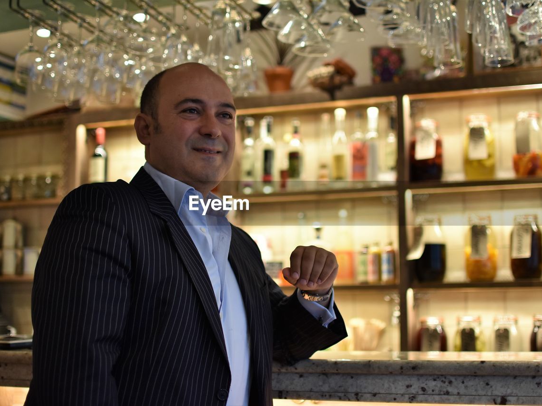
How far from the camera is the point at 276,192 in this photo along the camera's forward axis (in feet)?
11.1

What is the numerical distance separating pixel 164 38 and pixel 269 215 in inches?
47.9

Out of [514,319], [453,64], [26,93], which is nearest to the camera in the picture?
[453,64]

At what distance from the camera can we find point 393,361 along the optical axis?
140 cm

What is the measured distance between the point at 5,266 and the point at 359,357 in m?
3.02

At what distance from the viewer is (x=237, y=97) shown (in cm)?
349

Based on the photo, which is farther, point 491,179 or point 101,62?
point 491,179

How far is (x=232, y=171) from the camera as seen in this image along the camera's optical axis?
139 inches

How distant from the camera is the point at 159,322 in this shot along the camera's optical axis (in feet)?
3.75

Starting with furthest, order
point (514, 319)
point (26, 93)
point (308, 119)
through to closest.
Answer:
point (26, 93) > point (308, 119) > point (514, 319)

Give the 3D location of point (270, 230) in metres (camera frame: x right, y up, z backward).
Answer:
(0.00, -0.14, -3.44)

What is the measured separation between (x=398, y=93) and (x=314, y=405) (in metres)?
2.04

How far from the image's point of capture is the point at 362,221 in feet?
11.1

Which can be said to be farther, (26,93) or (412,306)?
(26,93)

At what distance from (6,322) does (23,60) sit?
1.16 metres

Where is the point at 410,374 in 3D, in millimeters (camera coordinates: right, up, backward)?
(282, -347, -1391)

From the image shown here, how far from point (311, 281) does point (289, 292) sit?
2072 mm

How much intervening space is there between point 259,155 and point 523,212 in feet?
4.22

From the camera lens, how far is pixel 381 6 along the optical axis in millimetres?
2010

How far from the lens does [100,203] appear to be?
1.16 meters

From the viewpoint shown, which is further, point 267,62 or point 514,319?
point 267,62

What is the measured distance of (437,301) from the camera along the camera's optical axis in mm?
3236

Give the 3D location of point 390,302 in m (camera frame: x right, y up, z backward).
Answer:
(0.57, -0.48, -3.28)
